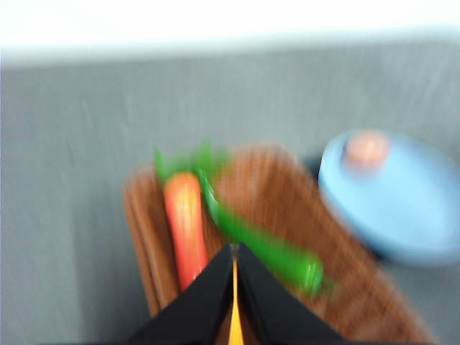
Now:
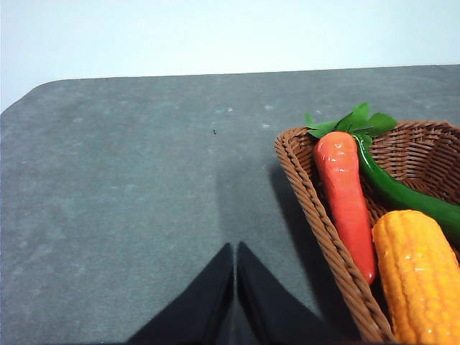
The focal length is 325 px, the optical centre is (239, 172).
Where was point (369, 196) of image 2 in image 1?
[214, 226]
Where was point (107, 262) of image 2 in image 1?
out of view
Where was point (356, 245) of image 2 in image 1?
hidden
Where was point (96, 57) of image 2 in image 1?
out of view
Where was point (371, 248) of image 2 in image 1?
hidden
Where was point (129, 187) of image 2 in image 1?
out of view
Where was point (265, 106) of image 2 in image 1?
[129, 106]
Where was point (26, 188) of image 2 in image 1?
out of view
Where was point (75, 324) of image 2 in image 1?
out of view
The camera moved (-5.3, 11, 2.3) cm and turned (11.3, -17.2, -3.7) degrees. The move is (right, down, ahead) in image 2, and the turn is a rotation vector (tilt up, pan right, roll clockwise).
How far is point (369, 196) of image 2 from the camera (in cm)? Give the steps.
Match in image 1: (214, 226)
Lens distortion: small
Corrected for the turn = (214, 226) rotated by (-11.3, 17.2, 3.7) degrees = (308, 299)
Parallax in y = 299 - 196 = 103 px
Pixels from centre = 299 - 172 = 127 px
Depth = (focal length × move down - pixels from centre × move ahead) / parallax = (325 × 11 - 127 × 2.3) / 103 = (3575 - 292.1) / 103 = 3282.9 / 103 = 31.9 cm
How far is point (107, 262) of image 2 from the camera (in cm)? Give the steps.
Match in image 1: out of view, so can't triangulate
Estimated depth ≈ 27.2 cm
